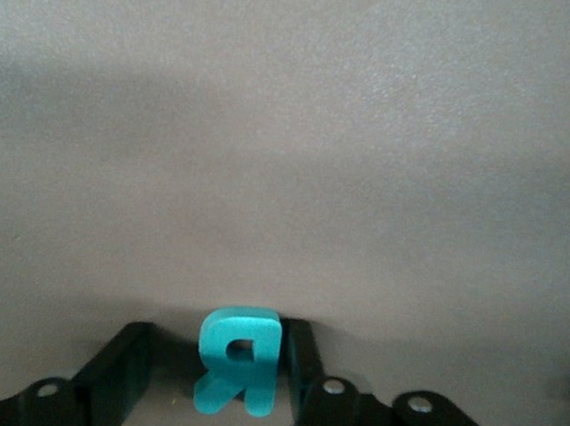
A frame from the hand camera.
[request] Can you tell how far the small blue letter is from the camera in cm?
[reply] 14.7 cm.
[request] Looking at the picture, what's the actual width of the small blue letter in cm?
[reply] 2.4 cm.
